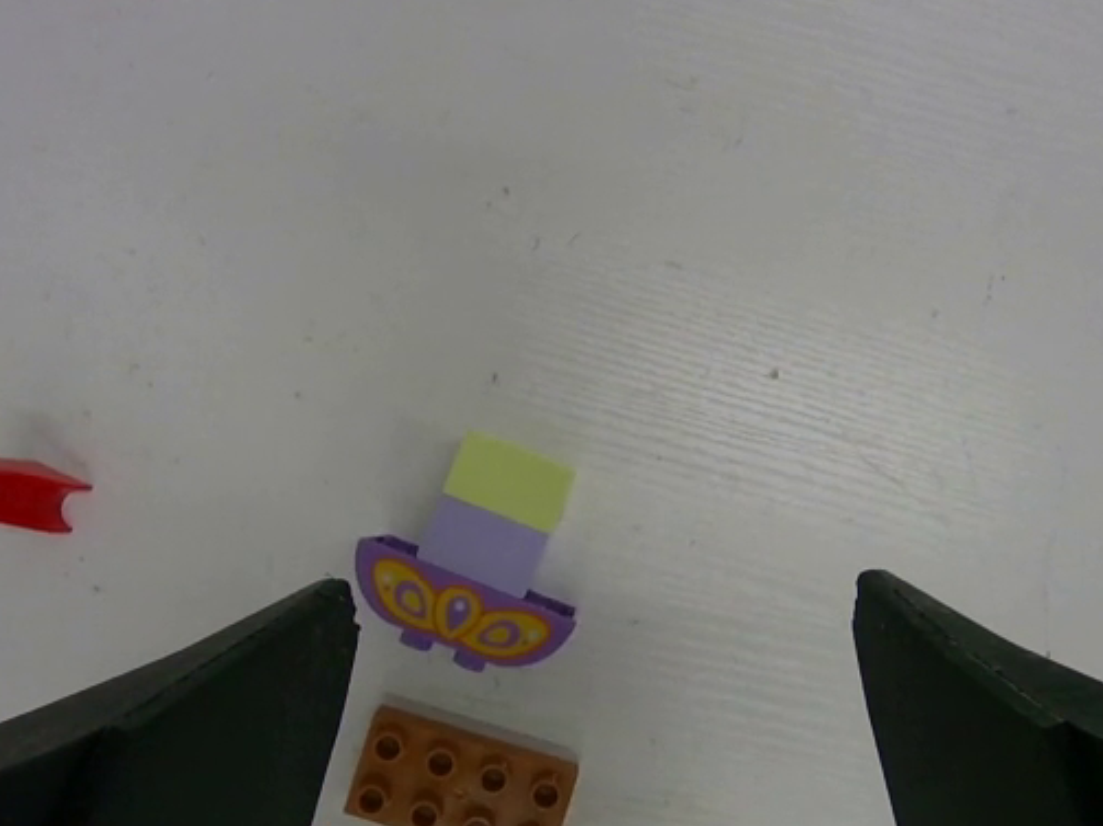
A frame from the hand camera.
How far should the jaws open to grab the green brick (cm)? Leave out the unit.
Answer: 2.0
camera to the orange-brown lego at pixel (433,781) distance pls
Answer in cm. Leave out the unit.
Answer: 25.3
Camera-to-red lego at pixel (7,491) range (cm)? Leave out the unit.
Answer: 23.8
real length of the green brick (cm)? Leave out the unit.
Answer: 3.2
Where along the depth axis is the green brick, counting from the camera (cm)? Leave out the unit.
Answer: 23.7
